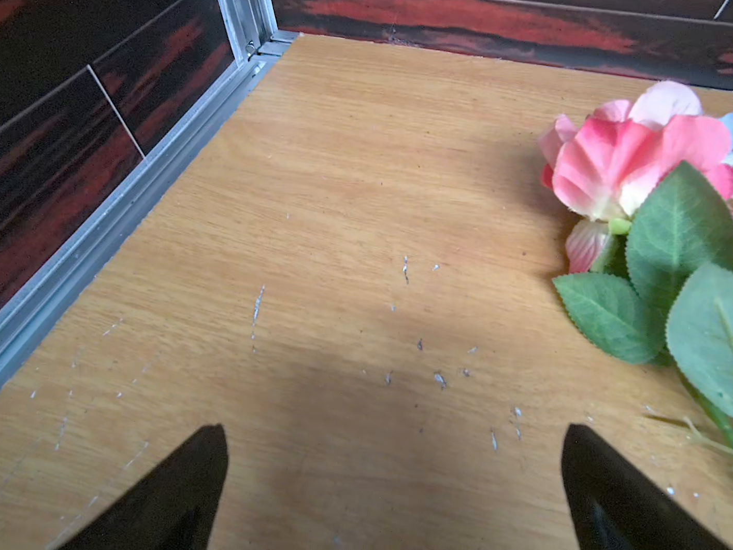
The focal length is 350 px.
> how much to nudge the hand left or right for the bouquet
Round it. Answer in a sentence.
The side offset from the fingertips to the bouquet works out to 13 cm right.
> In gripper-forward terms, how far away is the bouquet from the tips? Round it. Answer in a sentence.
The fingertips would draw level with the bouquet after a forward move of 6 cm.
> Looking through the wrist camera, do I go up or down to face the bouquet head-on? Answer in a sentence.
To aim directly at the bouquet, the end effector must shift, in its own camera frame, up.
